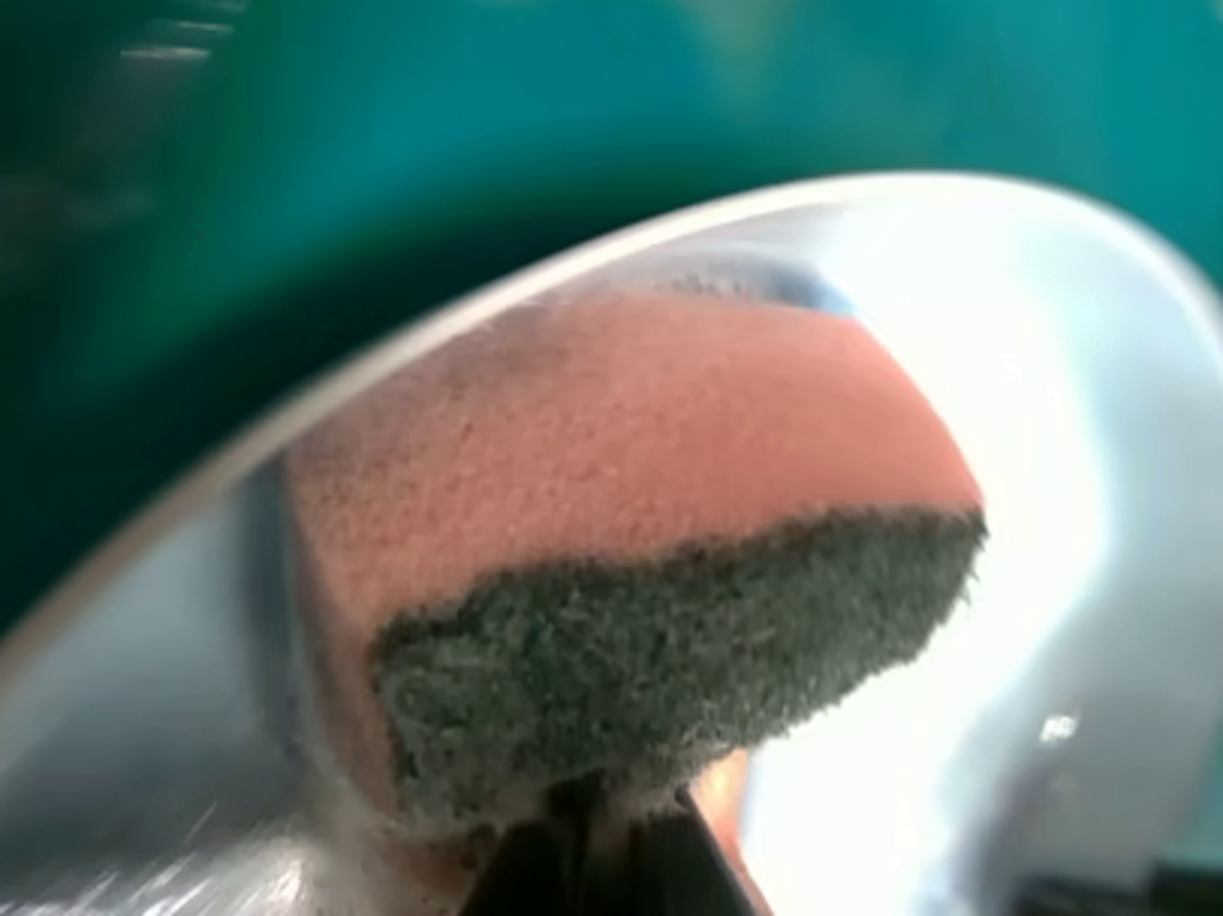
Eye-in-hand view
**Question:** Tell me if the sponge would slide into a 0.1m opening without touching the sides.
**Answer:** Yes.

**Question:** How long is the sponge?
**Answer:** 0.066m.

**Question:** Which of the two, the sponge or the plate, is further from the camera?
**Answer:** The plate.

